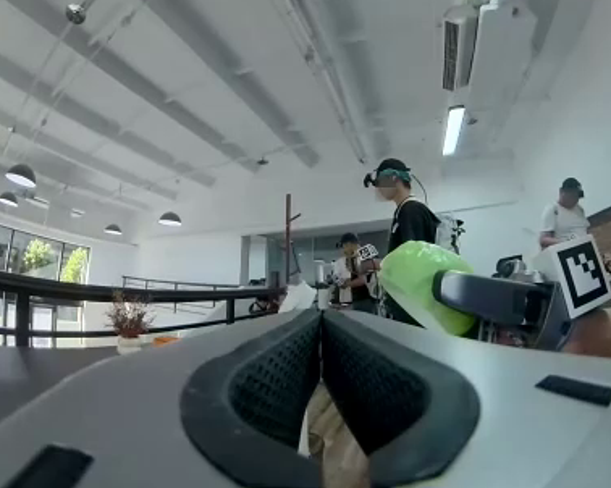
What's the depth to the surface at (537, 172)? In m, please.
3.04m, roughly.

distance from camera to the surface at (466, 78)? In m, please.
The depth is 1.75m.

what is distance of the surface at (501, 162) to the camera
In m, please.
Its depth is about 3.73m.

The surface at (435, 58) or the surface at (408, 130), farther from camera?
The surface at (408, 130) is further.

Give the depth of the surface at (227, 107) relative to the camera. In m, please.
About 3.49m.

